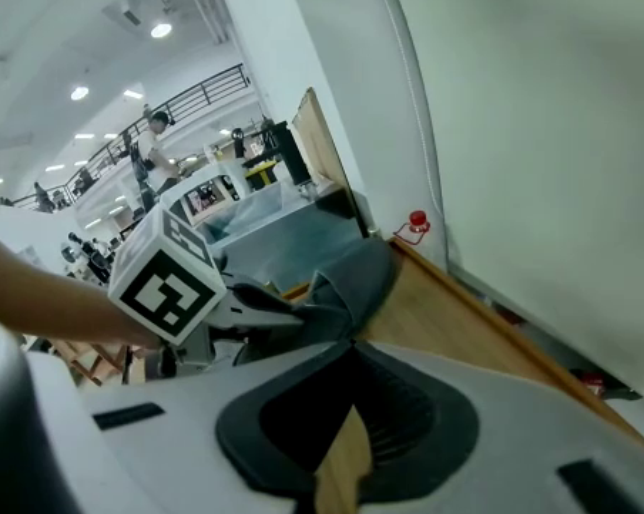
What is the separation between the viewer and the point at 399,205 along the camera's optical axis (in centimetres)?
40.4

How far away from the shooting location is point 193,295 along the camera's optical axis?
0.486ft

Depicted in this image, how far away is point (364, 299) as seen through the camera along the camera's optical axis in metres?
0.298

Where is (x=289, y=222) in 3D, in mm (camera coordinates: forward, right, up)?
(383, -58, 61)

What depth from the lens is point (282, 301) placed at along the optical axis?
10.44 inches

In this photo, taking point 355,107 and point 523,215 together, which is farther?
point 355,107

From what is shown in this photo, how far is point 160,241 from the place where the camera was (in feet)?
0.425

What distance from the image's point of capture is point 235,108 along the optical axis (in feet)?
17.171

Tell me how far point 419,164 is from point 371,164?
0.103 meters

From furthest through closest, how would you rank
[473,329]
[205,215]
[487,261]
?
[205,215], [487,261], [473,329]

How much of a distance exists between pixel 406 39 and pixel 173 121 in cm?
751.3

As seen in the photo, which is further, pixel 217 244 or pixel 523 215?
pixel 217 244

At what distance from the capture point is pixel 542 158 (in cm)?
16.5

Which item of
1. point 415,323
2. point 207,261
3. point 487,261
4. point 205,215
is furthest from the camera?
point 205,215

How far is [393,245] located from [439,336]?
208 mm

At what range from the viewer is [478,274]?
0.396m

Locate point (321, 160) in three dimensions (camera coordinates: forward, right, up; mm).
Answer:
(563, -6, 270)

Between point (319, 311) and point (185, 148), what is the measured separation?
7.322 metres

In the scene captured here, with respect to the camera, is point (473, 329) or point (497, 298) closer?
point (473, 329)

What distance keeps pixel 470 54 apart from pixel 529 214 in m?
0.245

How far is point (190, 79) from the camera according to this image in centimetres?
452.5

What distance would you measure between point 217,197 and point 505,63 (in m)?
1.976

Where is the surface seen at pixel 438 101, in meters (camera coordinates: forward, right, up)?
(0.273, 0.192, 0.263)
